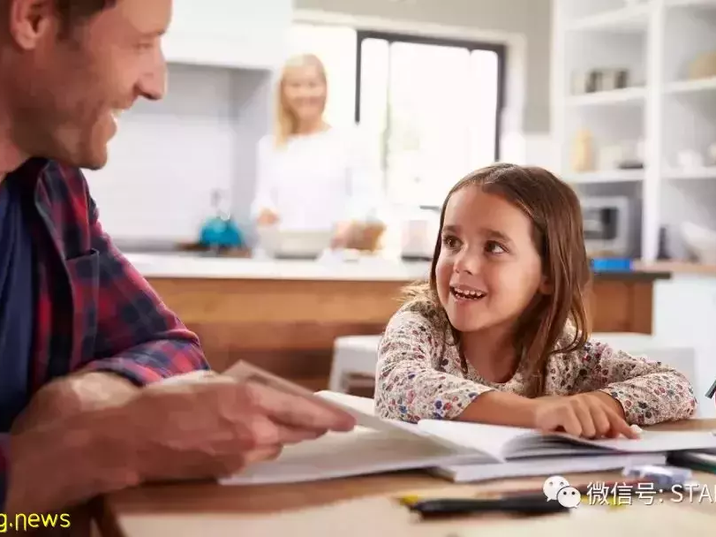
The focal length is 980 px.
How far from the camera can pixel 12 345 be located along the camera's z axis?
3.03 feet

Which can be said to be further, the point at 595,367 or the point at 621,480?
the point at 595,367

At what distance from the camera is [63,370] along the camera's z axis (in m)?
0.97

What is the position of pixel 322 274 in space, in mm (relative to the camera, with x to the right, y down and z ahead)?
(-92, 15, 2567)

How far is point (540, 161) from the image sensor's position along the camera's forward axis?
577 cm

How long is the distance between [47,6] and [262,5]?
10.7 ft

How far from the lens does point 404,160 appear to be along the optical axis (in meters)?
5.66

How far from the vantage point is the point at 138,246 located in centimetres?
432

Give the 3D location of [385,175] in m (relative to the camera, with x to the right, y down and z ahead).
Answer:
(0.16, -0.54, 5.63)

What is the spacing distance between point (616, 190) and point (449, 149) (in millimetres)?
1014

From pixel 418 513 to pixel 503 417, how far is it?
345 mm

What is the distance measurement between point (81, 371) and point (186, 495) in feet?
0.90

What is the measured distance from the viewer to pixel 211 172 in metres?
4.42

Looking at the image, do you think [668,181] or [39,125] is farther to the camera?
[668,181]

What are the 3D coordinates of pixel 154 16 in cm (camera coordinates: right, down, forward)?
(-17, -21, 83)

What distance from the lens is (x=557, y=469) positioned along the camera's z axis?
81 cm

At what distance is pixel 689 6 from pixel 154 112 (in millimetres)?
2626

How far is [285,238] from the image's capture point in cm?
333

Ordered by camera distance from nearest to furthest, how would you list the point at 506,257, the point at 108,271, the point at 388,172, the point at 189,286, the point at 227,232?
the point at 108,271, the point at 506,257, the point at 189,286, the point at 227,232, the point at 388,172

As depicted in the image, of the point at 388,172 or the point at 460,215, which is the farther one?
the point at 388,172

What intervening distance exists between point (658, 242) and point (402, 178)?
155 centimetres

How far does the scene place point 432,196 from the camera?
5.77 metres

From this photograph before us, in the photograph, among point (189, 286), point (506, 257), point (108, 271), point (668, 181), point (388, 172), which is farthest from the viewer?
point (388, 172)
